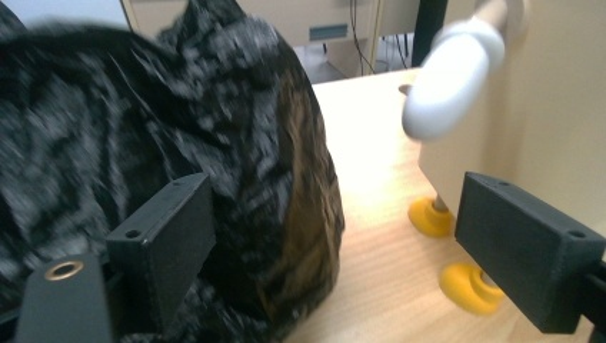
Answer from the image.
Q: How far away from the viewer does point (136, 296) sit, in centimetres?
A: Approximately 6.3 cm.
Q: How far away from the viewer does point (378, 26) sit, in centimetres?
A: Approximately 163.0 cm.
Q: How far away from the viewer does point (420, 310) sit, in centimetres?
A: Approximately 24.9 cm.
Q: How far away from the viewer does point (300, 22) sit, in centimetres?
A: Approximately 149.9 cm.
Q: How far away from the viewer does point (360, 213) sit, in centimetres?
A: Approximately 33.1 cm.
Q: How far away from the viewer does point (359, 230) sit, in centimetres?
A: Approximately 31.2 cm.
Q: Report the depth value at point (336, 329). Answer in centimetres.
A: The camera is 23.7 cm from point (336, 329).
